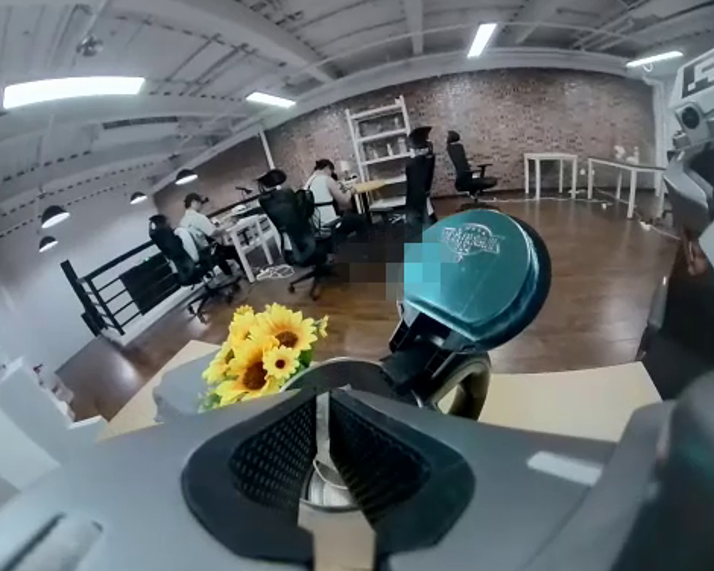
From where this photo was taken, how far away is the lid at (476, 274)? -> 0.12m
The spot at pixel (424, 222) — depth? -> 2.01m
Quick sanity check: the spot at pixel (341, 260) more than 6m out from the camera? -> No
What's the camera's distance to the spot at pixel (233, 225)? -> 2.58m
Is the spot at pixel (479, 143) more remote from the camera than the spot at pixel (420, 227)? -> Yes
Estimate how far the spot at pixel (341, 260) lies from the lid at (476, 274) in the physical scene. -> 2.69m
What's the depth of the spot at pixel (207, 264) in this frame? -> 2.12m
